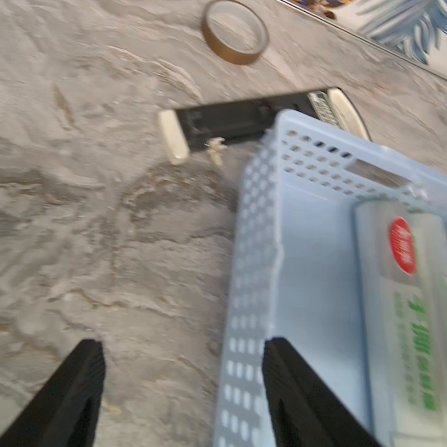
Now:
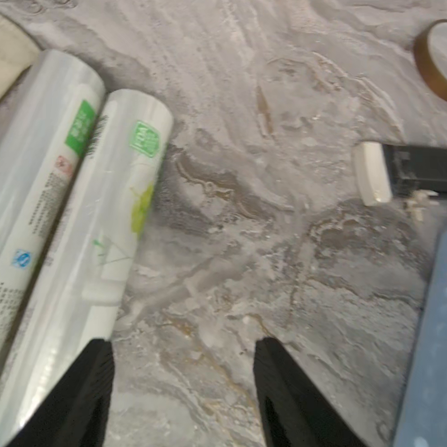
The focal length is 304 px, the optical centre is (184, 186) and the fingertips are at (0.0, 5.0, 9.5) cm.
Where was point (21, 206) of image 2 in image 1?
out of view
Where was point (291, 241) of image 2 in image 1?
[106, 214]
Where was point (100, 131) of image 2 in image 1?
out of view
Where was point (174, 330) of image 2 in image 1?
out of view
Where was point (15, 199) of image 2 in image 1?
out of view
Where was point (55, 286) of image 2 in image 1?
out of view
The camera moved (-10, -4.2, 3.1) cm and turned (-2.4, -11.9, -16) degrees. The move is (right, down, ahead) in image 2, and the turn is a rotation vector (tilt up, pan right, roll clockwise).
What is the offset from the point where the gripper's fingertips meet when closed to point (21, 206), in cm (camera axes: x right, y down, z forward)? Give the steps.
In image 1: out of view, so can't triangulate
Depth by eye ≈ 16.9 cm
Right of the camera = (x − centre x) × depth / focal length = (21 − 184) × 16.9 / 304 = -9.1 cm
Down from the camera = (y − centre y) × depth / focal length = (206 − 186) × 16.9 / 304 = 1.1 cm
Offset = (right, down, depth) − fingertips = (-9.1, 1.1, 16.9) − (0.0, 5.0, 9.5) = (-9.1, -3.9, 7.4) cm
Would the fingertips close on that exact spot? no
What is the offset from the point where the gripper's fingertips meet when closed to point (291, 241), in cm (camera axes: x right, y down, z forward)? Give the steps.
In image 1: (106, 214)
Lens distortion: small
Without the rotation = (106, 214) rotated by (2.4, 11.9, 16) degrees = (167, 187)
Shift in x = 167 − 291 = -124 px
Pixels from centre = 167 − 184 = -17 px
Depth = (focal length × move right − pixels from centre × move ahead) / shift = (304 × (-10) − (-17) × 3.1) / (-124) = (-3040 − (-52.7)) / (-124) = -2987.3 / (-124) = 24.1 cm
Right of the camera ≈ 8.5 cm
Down from the camera ≈ 4.1 cm
Offset = (right, down, depth) − fingertips = (8.5, 4.1, 24.1) − (0.0, 5.0, 9.5) = (8.5, -0.9, 14.6) cm
Would the fingertips close on that exact spot? no
